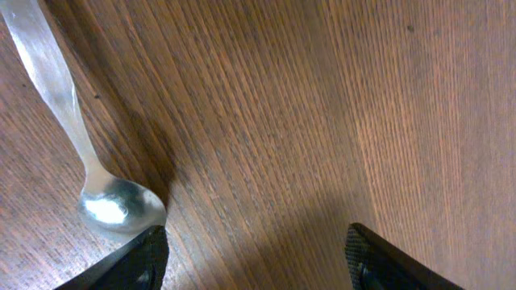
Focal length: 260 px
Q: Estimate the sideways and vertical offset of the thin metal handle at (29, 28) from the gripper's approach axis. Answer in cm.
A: left 7 centimeters and up 7 centimeters
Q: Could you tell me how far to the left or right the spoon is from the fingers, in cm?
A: left 5 centimeters
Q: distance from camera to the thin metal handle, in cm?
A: about 8 centimeters
